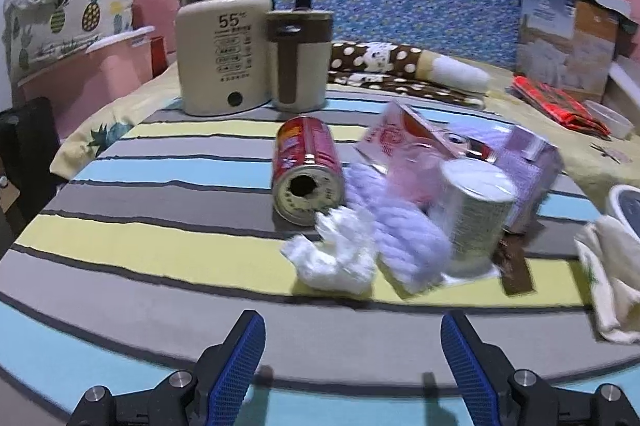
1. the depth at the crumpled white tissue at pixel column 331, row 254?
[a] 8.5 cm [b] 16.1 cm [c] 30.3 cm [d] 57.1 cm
b
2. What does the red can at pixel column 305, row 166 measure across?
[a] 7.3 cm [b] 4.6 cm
b
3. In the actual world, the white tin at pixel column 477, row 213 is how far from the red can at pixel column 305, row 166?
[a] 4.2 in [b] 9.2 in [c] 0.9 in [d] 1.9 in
a
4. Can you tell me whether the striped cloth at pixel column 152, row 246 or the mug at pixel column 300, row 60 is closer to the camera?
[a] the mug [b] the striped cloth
b
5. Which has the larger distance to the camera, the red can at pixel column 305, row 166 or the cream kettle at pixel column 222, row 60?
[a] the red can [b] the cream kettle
b
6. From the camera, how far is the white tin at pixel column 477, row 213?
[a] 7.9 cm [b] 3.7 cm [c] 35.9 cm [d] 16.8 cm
d
